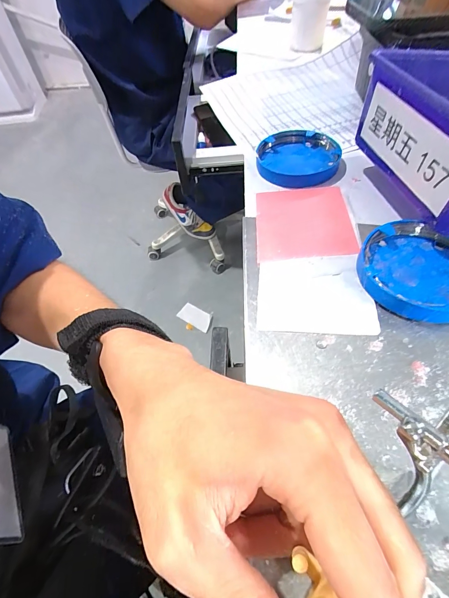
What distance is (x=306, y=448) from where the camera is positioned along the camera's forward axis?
3.62 inches

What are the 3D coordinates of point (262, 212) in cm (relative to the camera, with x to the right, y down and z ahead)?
(3.3, -7.4, 26.6)

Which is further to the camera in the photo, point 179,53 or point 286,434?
point 179,53

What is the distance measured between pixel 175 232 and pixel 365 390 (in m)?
1.289

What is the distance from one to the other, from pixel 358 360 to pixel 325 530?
0.110m

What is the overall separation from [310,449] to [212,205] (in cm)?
110.9

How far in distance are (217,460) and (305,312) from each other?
12.4cm

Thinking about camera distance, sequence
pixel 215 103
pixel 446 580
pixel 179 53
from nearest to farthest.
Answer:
1. pixel 446 580
2. pixel 215 103
3. pixel 179 53

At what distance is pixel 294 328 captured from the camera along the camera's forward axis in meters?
0.199

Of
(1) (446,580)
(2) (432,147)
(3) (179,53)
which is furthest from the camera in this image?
(3) (179,53)

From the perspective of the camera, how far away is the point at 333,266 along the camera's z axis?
0.222 meters

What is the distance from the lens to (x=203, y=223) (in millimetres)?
1271

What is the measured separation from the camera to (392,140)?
0.756 feet

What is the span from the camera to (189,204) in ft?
3.902

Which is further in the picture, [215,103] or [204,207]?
[204,207]

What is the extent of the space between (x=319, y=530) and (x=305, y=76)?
0.504m

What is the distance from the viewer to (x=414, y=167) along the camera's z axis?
21.4cm

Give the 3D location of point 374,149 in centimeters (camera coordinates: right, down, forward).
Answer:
(12.1, -12.0, 25.1)

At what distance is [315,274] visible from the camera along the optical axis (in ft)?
0.723

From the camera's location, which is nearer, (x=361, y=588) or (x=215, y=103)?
(x=361, y=588)

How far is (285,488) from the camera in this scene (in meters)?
0.091

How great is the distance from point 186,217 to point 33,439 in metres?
1.061

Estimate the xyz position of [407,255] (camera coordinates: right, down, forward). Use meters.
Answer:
(0.128, -0.030, 0.219)
